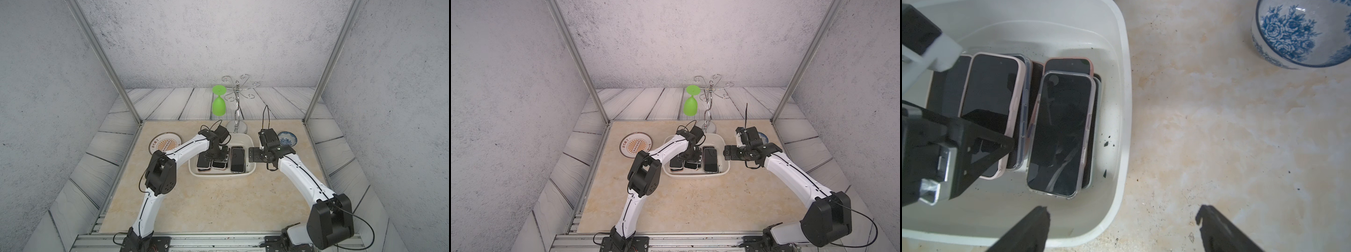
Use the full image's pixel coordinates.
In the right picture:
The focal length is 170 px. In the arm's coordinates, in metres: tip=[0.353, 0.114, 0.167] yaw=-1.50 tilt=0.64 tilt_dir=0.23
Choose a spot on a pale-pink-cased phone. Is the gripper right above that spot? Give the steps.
Pale-pink-cased phone: at (990, 98)
Where the gripper would land: (1137, 167)
Offset right in the picture ≈ -0.190 m
Offset up in the picture ≈ 0.084 m
Picture right, in the arm's axes = (cos(yaw), sin(yaw)) = (cos(-1.50), sin(-1.50)) = (0.071, -0.997)
Picture up, in the arm's axes = (-sin(yaw), cos(yaw)) = (0.997, 0.071)
Move = offset right · picture right + offset up · picture up = -0.190 · (0.071, -0.997) + 0.084 · (0.997, 0.071) = (0.070, 0.195) m
Target = tip + move = (0.353, 0.114) + (0.070, 0.195) = (0.423, 0.309) m
Length of the move = √(0.070² + 0.195²) = 0.207 m
Lined up (within 0.02 m)? 0.207 ≥ 0.02, so no
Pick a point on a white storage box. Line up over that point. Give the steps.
White storage box: at (1127, 109)
Where the gripper would land: (1137, 167)
Offset right in the picture ≈ -0.007 m
Offset up in the picture ≈ 0.065 m
Picture right, in the arm's axes = (cos(yaw), sin(yaw)) = (cos(-1.50), sin(-1.50)) = (0.071, -0.997)
Picture up, in the arm's axes = (-sin(yaw), cos(yaw)) = (0.997, 0.071)
Move = offset right · picture right + offset up · picture up = -0.007 · (0.071, -0.997) + 0.065 · (0.997, 0.071) = (0.064, 0.012) m
Target = tip + move = (0.353, 0.114) + (0.064, 0.012) = (0.417, 0.126) m
Length of the move = √(0.064² + 0.012²) = 0.065 m
Lined up to begin with (within 0.02 m)? 0.065 ≥ 0.02, so no
